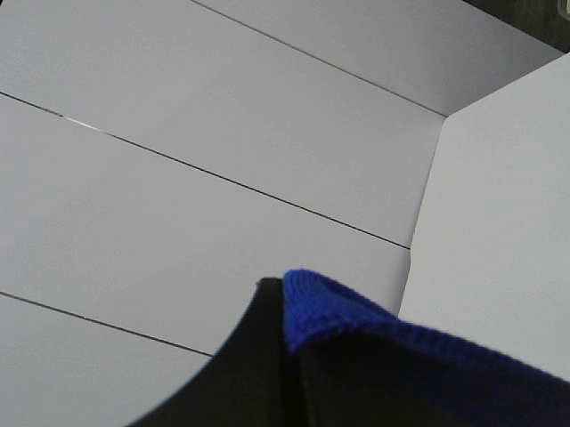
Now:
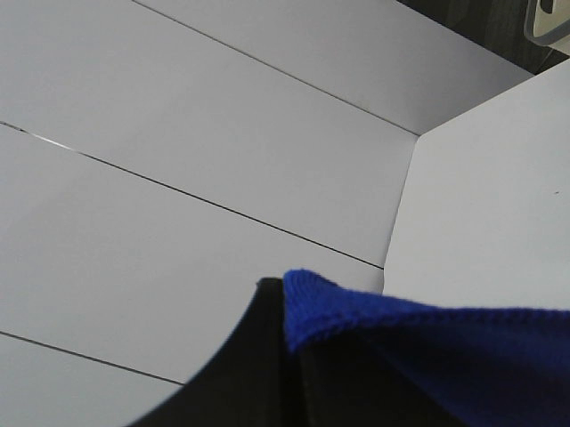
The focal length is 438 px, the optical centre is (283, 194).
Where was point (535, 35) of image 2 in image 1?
[568, 11]
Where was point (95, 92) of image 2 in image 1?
[128, 78]
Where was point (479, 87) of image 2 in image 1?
[508, 66]
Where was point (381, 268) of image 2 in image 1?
[408, 248]
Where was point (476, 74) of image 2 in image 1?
[504, 53]
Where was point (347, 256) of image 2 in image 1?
[374, 237]
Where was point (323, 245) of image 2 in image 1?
[350, 226]
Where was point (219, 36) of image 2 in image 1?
[246, 20]
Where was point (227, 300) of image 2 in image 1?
[257, 278]
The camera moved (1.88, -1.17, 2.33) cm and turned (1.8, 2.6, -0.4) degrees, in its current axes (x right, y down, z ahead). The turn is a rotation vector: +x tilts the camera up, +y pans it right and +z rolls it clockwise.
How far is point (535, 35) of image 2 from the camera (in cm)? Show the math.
In image 1: (568, 11)
Lens distortion: small
Without the rotation = (568, 11) rotated by (-1.8, -2.6, 0.4) degrees = (538, 34)
Parallax in x = 538 − 535 = 3 px, too small to triangulate
Depth ≈ 63.7 cm
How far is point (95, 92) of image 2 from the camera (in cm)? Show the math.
In image 1: (128, 78)
Lens distortion: small
Without the rotation = (128, 78) rotated by (-1.8, -2.6, 0.4) degrees = (107, 90)
Parallax in x = 107 − 95 = 12 px
Pixels from centre = 107 − 283 = -176 px
Depth = (focal length × move right − pixels from centre × move ahead) ÷ parallax = (438 × 1.88 − (-176) × 2.33) ÷ 12 = (823.44 − (-410.08)) ÷ 12 = 1233.52 ÷ 12 = 102.8 cm
